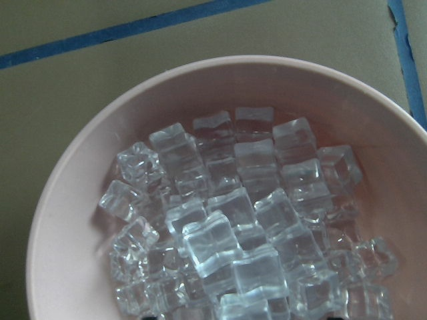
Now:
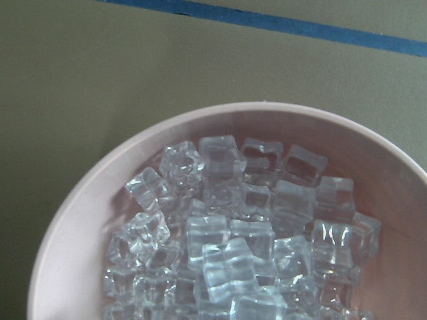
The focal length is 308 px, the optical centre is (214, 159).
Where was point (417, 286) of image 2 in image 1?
[406, 190]
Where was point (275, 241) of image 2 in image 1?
[257, 203]
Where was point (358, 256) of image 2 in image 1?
[344, 187]
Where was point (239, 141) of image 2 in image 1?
[187, 125]
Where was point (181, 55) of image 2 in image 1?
[119, 76]
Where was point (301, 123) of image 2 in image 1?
[215, 79]
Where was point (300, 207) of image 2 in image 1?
[266, 161]
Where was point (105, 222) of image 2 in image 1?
[95, 245]
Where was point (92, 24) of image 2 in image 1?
[35, 82]
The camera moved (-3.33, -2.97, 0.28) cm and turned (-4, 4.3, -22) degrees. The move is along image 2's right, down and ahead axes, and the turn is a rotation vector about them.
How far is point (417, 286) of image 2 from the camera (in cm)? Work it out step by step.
Match in image 1: (406, 190)
Lens distortion: small
Without the rotation = (406, 190) rotated by (4, -4.3, 22) degrees = (354, 230)
Disparity in x = 354 - 417 = -63 px
Pixels from centre = 354 - 214 = 140 px
Depth = (focal length × move right - pixels from centre × move ahead) / disparity = (308 × (-3.33) - 140 × 0.28) / (-63) = (-1025.64 - 39.2) / (-63) = -1064.84 / (-63) = 16.9 cm
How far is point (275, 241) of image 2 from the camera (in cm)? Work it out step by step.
Match in image 1: (257, 203)
Lens distortion: small
Without the rotation = (257, 203) rotated by (4, -4.3, 22) degrees = (219, 190)
Disparity in x = 219 - 275 = -56 px
Pixels from centre = 219 - 214 = 5 px
Depth = (focal length × move right - pixels from centre × move ahead) / disparity = (308 × (-3.33) - 5 × 0.28) / (-56) = (-1025.64 - 1.4) / (-56) = -1027.04 / (-56) = 18.3 cm
